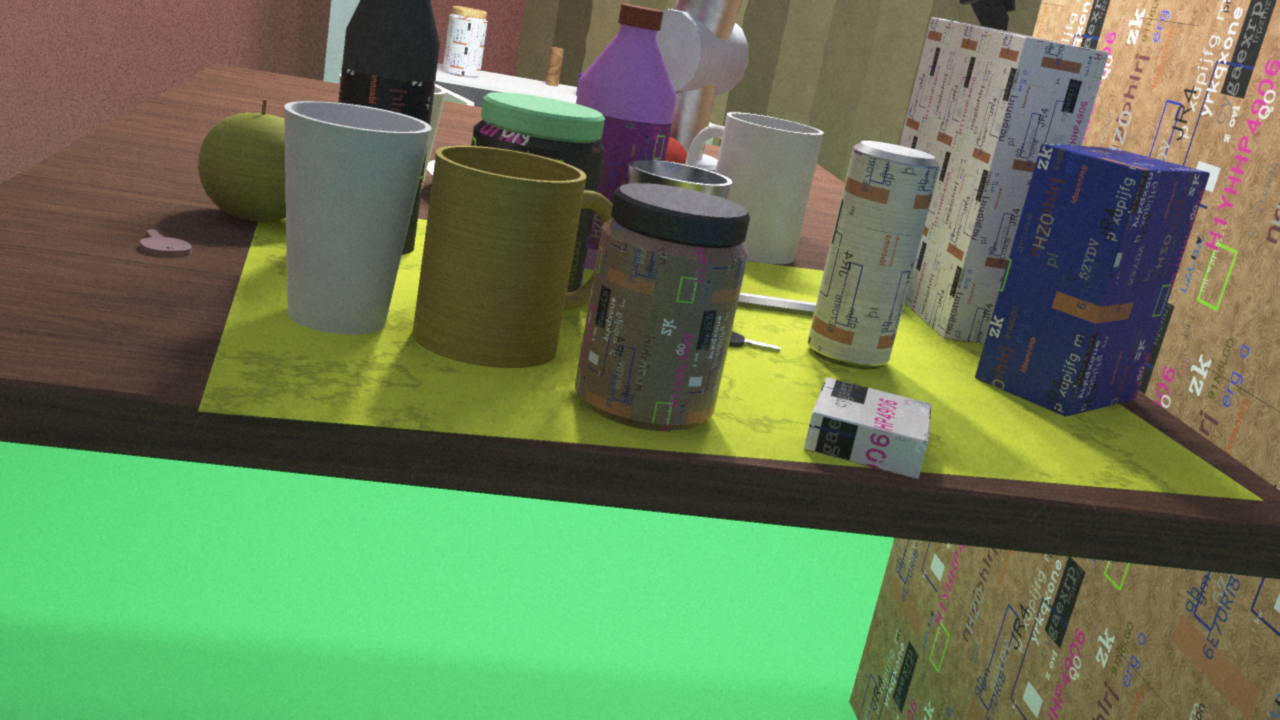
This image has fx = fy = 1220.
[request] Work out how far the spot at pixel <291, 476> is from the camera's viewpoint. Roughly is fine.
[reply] 231 centimetres
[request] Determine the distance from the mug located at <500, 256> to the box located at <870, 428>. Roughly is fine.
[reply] 20 centimetres
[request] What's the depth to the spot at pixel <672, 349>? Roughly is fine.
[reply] 58 centimetres
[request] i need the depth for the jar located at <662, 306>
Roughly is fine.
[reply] 57 centimetres
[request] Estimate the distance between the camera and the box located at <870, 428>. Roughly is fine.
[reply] 60 centimetres
